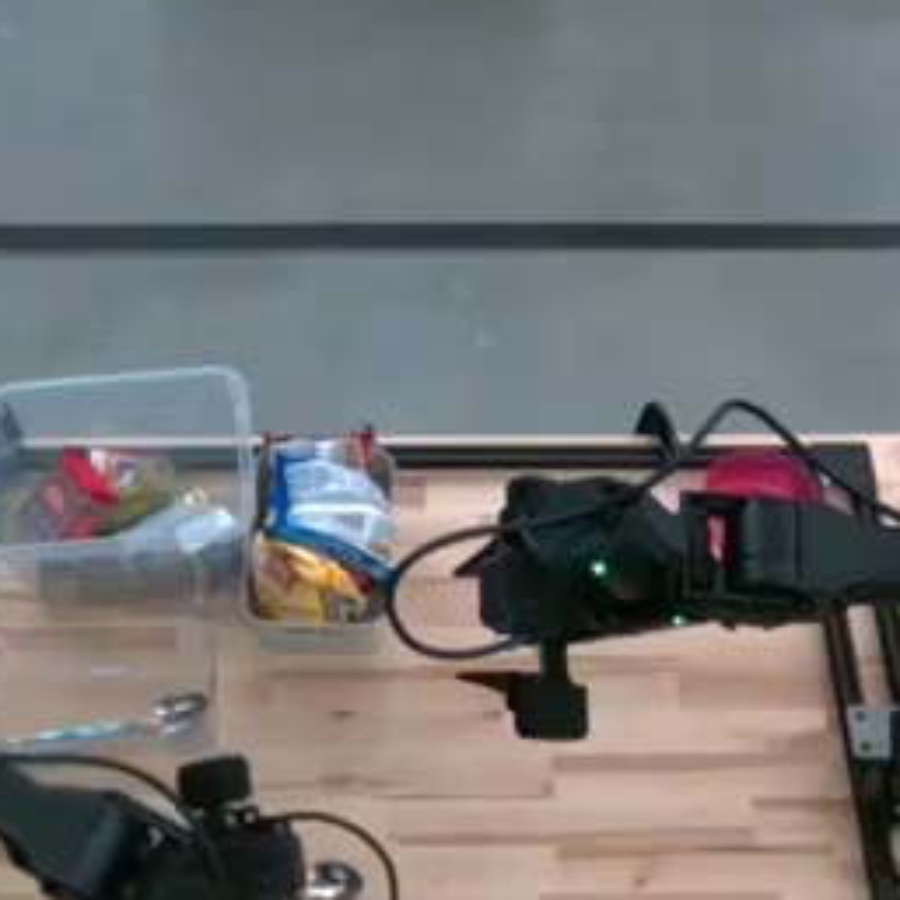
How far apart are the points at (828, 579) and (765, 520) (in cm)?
5.1
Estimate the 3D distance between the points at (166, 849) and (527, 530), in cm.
33.4
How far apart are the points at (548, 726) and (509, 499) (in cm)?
16.6
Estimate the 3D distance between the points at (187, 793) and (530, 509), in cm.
35.5
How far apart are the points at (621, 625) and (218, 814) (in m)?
0.360
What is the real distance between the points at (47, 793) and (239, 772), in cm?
20.1
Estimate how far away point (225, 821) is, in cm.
89.7
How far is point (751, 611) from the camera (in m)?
0.662
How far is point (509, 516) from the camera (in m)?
0.798
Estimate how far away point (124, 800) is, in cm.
75.6
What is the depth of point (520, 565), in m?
0.732
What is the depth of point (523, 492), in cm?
79.2
